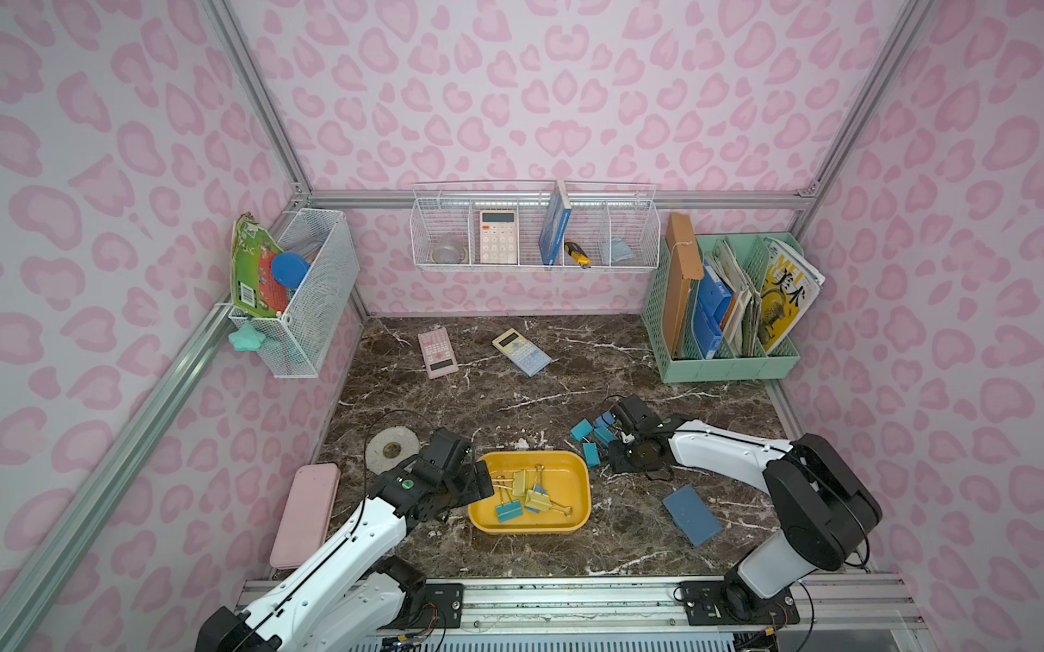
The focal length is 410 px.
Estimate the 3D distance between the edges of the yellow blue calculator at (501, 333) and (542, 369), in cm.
16.8
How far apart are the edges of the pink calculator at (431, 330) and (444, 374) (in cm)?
14.6
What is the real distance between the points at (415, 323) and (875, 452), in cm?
116.0
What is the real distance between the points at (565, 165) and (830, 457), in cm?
76.5
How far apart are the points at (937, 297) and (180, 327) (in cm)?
127.5
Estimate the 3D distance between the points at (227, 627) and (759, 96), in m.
1.175
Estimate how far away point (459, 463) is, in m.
0.651
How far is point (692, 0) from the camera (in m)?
0.720
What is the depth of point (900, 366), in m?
0.780
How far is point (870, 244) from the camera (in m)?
0.844
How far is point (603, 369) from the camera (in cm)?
110.2
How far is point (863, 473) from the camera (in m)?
0.865
